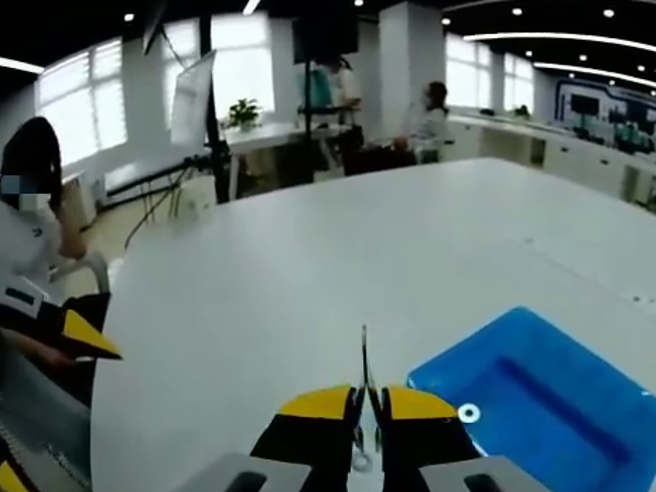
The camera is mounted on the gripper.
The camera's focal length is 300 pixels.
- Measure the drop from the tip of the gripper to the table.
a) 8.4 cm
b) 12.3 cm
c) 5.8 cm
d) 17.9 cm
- a
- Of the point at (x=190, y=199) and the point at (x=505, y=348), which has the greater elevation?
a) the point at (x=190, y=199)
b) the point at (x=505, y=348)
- a
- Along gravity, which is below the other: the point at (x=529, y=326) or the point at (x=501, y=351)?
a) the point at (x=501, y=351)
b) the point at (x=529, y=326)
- a
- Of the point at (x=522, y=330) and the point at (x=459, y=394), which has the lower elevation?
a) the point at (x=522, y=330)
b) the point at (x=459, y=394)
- b
